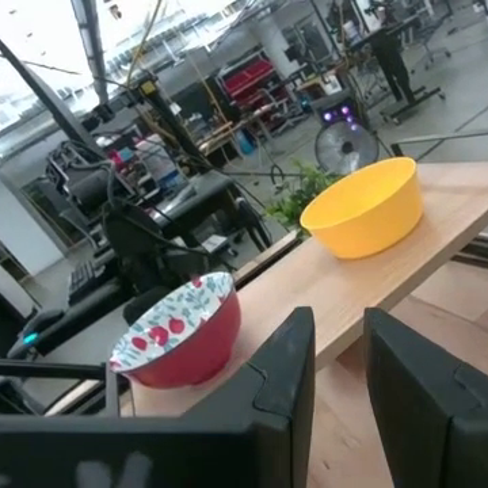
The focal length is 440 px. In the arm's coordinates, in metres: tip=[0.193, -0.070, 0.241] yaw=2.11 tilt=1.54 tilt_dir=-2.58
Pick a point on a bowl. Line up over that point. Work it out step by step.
Bowl: at (172, 351)
Spot straight below the gripper: below the picture
Error right in the picture ≈ -0.146 m
Error up in the picture ≈ 0.165 m
Picture right, in the arm's axes = (cos(yaw), sin(yaw)) = (cos(2.11), sin(2.11)) = (-0.513, 0.858)
Picture up, in the arm's axes = (-sin(yaw), cos(yaw)) = (-0.858, -0.513)
Move = error right × picture right + error up × picture up = -0.146 × (-0.513, 0.858) + 0.165 × (-0.858, -0.513) = (-0.067, -0.210) m
New position = tip + move = (0.193, -0.070) + (-0.067, -0.210) = (0.126, -0.280) m
Length of the move = √((-0.067)² + (-0.210)²) = 0.220 m
Lined up before the move (within 0.02 m)? 0.220 ≥ 0.02, so no
